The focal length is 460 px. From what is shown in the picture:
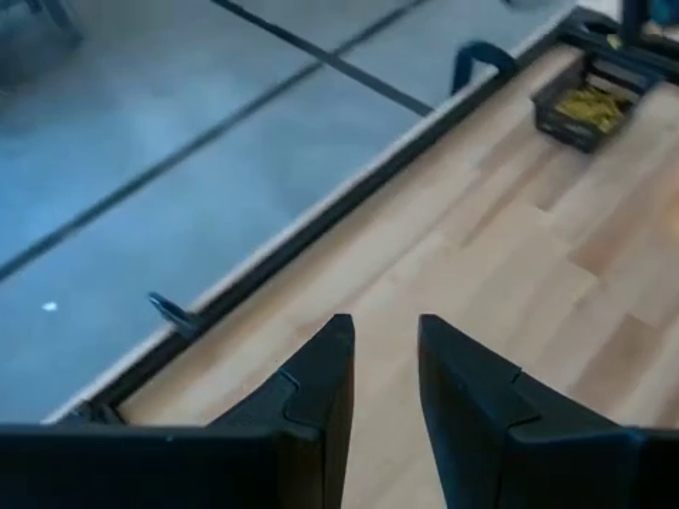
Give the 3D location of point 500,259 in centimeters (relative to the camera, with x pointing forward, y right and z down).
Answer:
(53.3, 18.8, 0.6)

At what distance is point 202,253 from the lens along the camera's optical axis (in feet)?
5.472

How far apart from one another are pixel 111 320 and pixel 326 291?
1.284 metres

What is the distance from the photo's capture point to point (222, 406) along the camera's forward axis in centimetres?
47.0

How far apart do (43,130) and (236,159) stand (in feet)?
3.389

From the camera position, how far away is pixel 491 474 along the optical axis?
0.063 m

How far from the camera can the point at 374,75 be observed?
217.3cm

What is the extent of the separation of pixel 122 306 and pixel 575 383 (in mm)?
1499

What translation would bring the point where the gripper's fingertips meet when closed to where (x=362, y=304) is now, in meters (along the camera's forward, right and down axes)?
(0.409, 0.014, 0.037)

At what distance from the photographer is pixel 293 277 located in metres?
0.549

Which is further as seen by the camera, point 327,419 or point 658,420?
point 658,420

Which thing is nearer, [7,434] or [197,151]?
[7,434]

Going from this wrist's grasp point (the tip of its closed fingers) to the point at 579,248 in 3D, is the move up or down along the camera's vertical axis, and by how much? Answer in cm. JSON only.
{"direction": "up", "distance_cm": 2.7}

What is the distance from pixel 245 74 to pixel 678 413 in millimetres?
2279

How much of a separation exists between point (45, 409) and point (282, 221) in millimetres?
960

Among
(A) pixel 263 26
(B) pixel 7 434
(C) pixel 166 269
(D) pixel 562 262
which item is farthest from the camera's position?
(A) pixel 263 26

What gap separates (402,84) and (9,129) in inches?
74.84

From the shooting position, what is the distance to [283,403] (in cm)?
6.3

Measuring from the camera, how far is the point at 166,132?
2096 mm

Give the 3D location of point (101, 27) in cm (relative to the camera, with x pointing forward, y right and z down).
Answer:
(268.4, -139.1, -132.4)

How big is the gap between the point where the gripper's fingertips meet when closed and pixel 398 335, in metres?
0.394

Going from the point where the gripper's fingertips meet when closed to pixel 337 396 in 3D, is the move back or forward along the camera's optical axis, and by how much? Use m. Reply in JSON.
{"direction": "back", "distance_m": 0.043}

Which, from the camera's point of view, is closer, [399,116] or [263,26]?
[399,116]

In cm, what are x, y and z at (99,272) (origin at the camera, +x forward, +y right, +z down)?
(167.6, -87.3, 6.5)

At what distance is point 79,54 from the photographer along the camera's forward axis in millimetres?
2549

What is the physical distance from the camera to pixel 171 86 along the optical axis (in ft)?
7.501

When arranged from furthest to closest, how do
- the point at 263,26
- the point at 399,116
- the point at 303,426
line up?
the point at 263,26 → the point at 399,116 → the point at 303,426
